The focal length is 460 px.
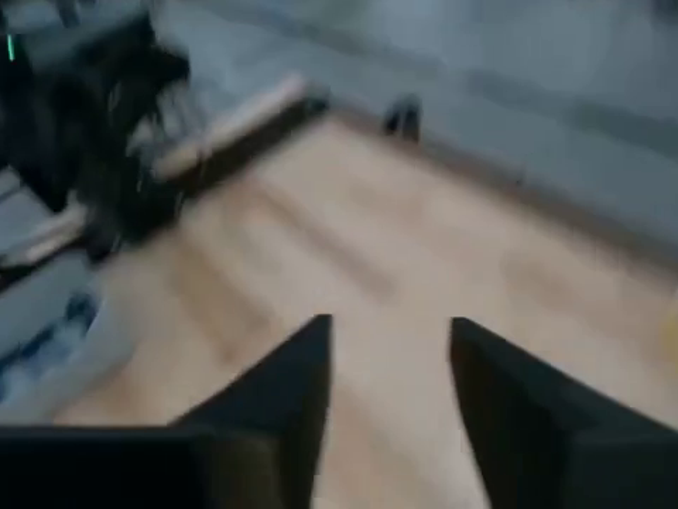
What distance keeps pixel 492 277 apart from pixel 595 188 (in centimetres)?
153.7

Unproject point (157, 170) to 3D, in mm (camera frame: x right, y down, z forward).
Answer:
(-315, -146, 800)

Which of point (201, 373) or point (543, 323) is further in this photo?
point (201, 373)

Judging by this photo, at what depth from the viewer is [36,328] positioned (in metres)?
0.59

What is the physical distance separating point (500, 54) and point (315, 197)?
7.893ft

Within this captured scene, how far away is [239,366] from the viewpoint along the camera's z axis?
50.9cm

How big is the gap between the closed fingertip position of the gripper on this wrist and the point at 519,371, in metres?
0.04

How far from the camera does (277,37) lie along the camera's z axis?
3.45 meters

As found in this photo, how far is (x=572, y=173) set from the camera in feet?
6.08

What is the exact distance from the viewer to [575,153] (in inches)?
75.80

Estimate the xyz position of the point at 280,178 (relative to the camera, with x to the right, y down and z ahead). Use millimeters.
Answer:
(-92, -120, 728)

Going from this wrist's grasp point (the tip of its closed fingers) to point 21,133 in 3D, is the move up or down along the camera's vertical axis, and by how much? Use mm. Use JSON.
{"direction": "up", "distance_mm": 138}

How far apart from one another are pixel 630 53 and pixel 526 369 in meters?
2.88

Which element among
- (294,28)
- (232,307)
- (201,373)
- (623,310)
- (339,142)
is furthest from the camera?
(294,28)

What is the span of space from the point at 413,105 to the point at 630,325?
460 millimetres

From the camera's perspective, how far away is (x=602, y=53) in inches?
93.54

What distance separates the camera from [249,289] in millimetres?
585

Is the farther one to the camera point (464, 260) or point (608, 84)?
point (608, 84)

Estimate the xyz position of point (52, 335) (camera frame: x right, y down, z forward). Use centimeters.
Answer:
(-36.9, 10.5, 59.2)

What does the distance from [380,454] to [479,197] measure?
353 millimetres

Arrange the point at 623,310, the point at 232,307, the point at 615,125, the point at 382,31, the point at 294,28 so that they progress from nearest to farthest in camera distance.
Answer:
the point at 623,310, the point at 232,307, the point at 615,125, the point at 382,31, the point at 294,28

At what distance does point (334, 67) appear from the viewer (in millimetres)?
2914

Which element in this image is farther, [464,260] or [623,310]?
[464,260]

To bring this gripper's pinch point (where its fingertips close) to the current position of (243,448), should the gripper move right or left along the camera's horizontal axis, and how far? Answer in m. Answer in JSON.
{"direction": "left", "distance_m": 0.022}

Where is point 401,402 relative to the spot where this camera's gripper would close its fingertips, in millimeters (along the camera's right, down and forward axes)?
(48, 123, 331)

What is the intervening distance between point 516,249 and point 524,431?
49.9 cm

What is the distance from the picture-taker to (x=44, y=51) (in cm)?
53.7
